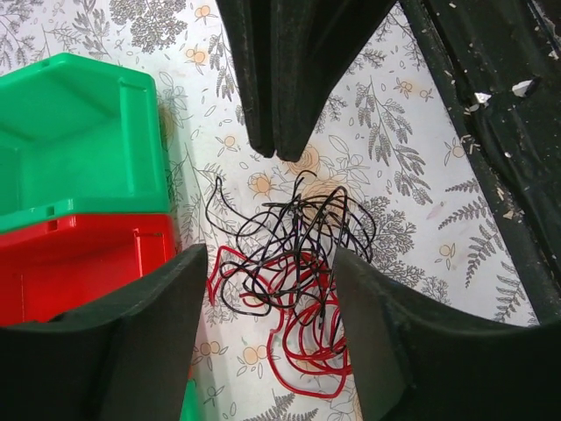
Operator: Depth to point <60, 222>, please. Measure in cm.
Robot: Looks like 22.2 centimeters.
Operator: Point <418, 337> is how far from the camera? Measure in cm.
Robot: 6.2 centimeters.
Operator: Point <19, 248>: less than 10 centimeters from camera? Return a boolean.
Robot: false
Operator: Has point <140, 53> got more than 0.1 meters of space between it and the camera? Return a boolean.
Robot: true
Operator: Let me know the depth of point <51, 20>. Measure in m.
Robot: I'd say 0.360 meters.
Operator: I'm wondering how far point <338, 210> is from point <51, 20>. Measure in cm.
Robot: The distance is about 36.4 centimeters.
